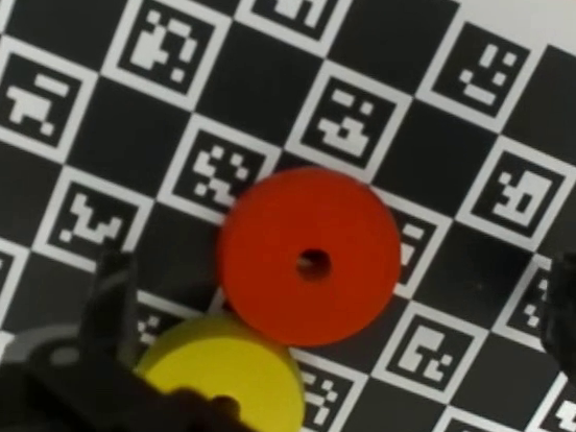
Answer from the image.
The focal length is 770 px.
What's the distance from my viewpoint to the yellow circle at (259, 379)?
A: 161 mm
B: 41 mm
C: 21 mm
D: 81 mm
A
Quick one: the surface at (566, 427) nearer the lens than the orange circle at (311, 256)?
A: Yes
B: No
B
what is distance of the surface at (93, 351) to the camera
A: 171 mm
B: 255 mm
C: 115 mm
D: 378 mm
C
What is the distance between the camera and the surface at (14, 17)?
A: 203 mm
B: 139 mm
B
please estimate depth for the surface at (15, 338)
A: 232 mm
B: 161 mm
B
